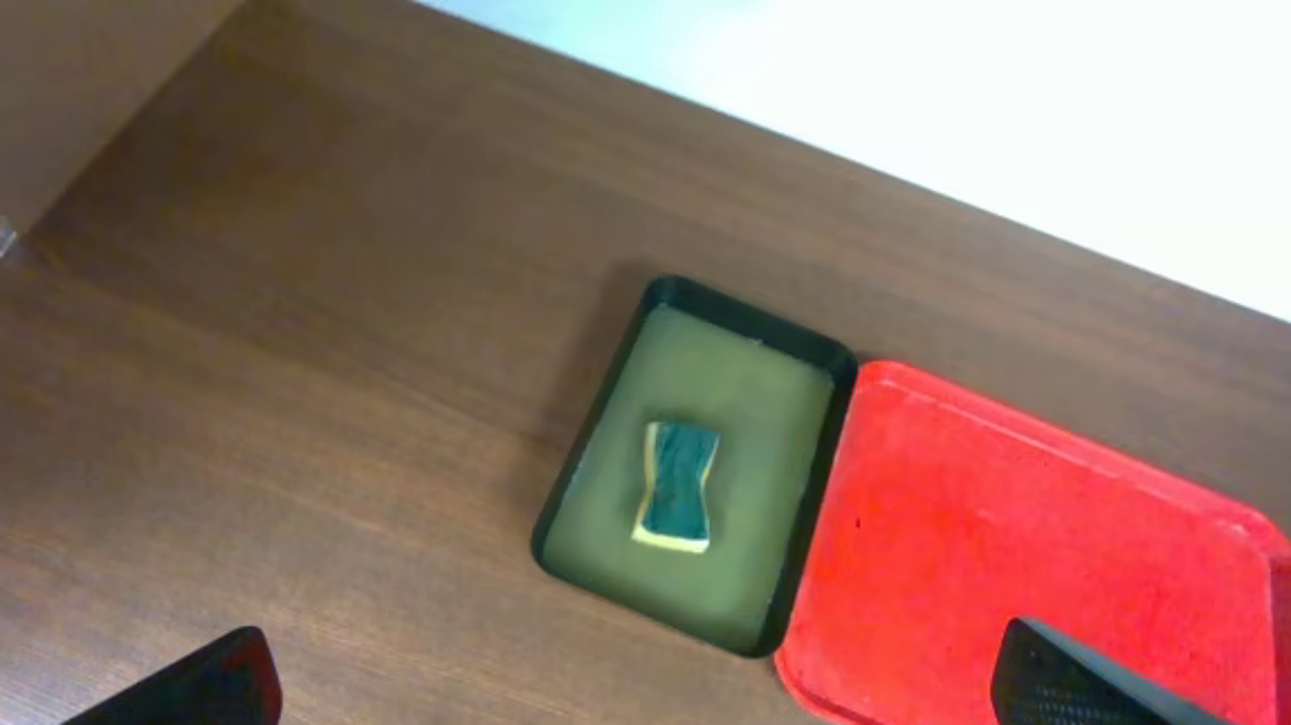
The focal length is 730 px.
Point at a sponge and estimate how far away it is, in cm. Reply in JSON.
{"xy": [672, 524], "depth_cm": 52.6}
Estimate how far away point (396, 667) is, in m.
0.485
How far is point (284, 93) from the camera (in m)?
0.677
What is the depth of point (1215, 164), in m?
0.647
